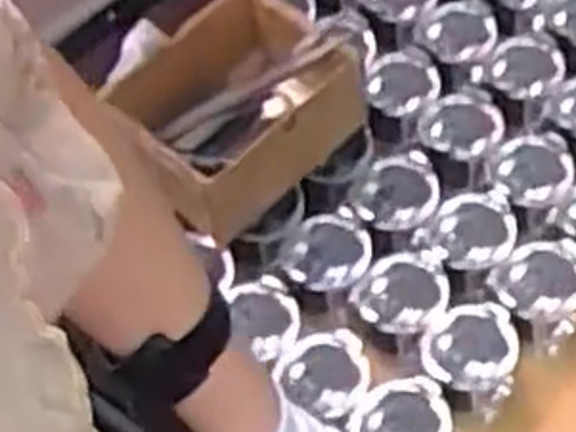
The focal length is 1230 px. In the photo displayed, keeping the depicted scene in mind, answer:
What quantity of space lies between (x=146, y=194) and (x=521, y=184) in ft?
2.227

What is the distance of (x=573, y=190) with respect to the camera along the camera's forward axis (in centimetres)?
115.4

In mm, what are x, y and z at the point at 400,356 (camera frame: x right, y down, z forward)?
(99, 123, 1077)

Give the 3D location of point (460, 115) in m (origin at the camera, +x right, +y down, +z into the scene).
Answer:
(0.169, -0.099, 1.216)

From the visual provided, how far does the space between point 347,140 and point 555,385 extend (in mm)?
303

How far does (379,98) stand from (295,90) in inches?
4.78

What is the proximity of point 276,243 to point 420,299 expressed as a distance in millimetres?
150

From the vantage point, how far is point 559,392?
3.561ft

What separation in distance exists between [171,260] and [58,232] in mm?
220

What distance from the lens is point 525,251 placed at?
1.113 meters

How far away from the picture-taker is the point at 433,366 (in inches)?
41.74

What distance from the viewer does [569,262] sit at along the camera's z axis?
1.094 m

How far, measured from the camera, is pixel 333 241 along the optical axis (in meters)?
1.137

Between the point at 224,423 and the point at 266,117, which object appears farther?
the point at 266,117

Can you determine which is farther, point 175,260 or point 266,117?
point 266,117

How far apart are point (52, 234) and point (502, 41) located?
3.289 ft

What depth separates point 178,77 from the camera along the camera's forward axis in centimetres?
114.7

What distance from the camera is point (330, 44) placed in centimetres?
110.8

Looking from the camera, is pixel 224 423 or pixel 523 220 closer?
pixel 224 423

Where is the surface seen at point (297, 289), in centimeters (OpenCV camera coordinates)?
(0.9, 6.5, 108.8)

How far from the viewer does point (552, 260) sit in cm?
110.4
